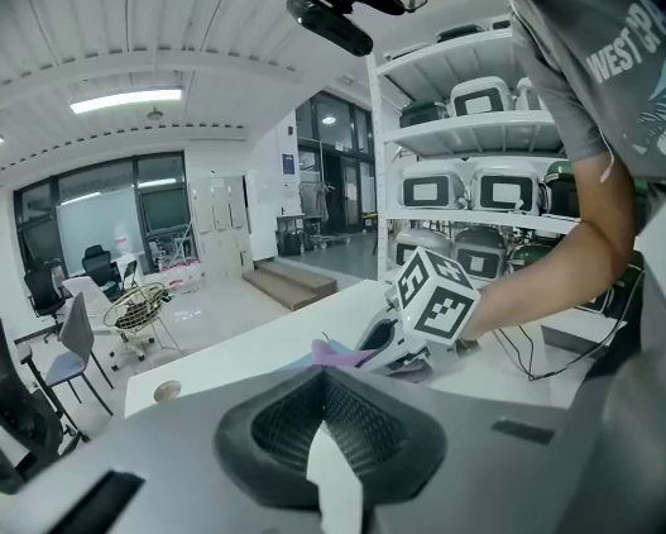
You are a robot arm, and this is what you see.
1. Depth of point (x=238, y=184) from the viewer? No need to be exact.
Approximately 3.0 metres.
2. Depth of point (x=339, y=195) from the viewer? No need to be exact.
Approximately 5.5 metres.
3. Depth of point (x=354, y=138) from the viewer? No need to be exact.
Approximately 5.6 metres.
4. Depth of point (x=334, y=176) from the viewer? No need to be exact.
Approximately 5.3 metres.
